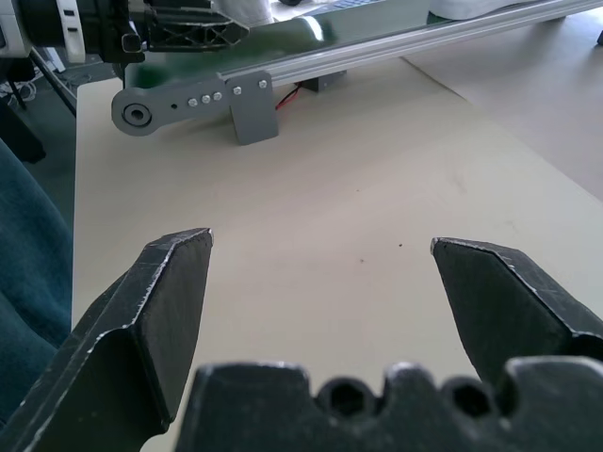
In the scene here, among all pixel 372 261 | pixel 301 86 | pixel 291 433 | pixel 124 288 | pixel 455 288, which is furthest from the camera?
pixel 301 86

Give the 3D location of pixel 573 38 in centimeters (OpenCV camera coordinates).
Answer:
(35.1, -23.8, 46.9)

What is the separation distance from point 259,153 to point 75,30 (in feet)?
0.56

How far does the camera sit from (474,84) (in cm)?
41.4

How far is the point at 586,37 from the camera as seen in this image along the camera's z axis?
0.47 meters

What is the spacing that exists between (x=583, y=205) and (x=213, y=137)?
328 mm

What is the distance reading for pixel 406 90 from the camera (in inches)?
16.41

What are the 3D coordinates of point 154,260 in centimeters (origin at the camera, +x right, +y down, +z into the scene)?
(-2.7, 0.7, 7.2)

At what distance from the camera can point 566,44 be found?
0.46m

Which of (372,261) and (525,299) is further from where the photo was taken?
(372,261)

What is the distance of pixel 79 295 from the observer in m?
0.26

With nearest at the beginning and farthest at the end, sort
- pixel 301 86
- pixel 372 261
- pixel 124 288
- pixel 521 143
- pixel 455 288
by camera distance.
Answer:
pixel 124 288, pixel 455 288, pixel 372 261, pixel 521 143, pixel 301 86

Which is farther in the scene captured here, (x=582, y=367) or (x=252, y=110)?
(x=252, y=110)

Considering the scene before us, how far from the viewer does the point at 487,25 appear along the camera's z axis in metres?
0.39

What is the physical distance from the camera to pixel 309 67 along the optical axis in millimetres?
346

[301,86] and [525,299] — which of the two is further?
[301,86]

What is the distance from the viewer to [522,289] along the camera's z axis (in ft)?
0.22

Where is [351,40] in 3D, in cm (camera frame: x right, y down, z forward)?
(5.2, -17.7, 35.6)

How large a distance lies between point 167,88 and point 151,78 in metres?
0.03

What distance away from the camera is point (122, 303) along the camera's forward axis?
0.201 feet

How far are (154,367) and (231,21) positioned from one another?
0.948ft

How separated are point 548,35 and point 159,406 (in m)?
0.61

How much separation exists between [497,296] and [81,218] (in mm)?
332
